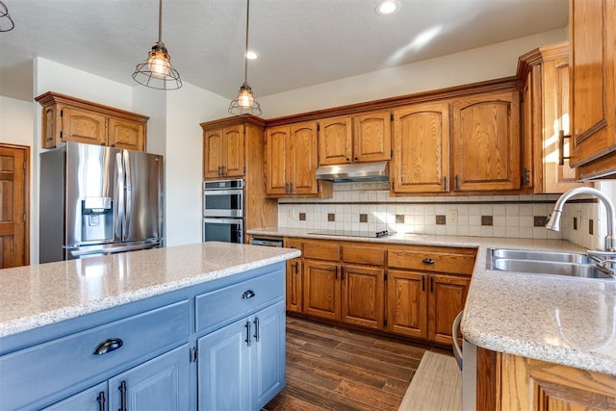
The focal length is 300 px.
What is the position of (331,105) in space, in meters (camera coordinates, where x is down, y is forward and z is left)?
(-1.23, 3.73, -0.29)

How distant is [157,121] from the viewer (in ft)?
11.9

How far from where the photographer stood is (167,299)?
3.98ft

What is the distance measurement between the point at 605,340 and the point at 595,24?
0.80 meters

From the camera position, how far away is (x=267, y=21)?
8.21 ft

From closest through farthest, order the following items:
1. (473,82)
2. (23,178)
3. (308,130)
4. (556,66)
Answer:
1. (556,66)
2. (473,82)
3. (308,130)
4. (23,178)

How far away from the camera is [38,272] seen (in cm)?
132

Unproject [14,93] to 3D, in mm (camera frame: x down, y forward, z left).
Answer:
(-1469, 3994, 3856)

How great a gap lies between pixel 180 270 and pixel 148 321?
27cm

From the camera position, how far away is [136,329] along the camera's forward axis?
43.1 inches

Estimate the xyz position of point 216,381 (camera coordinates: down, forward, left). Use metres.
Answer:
(0.81, 1.40, 0.42)

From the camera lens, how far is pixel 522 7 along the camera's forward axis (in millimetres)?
2312

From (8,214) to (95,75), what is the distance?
2282mm

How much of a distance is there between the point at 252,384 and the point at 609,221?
6.18ft

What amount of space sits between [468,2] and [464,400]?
2.60 m

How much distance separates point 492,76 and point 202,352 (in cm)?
328

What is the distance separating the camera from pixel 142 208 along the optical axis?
324cm

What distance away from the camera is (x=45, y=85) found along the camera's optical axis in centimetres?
313

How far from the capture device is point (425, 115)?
9.23 feet

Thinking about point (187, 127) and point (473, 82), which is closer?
point (473, 82)

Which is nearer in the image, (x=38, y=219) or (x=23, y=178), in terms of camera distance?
(x=38, y=219)

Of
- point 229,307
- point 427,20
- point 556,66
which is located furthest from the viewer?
point 427,20

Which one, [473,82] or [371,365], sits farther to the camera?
[473,82]
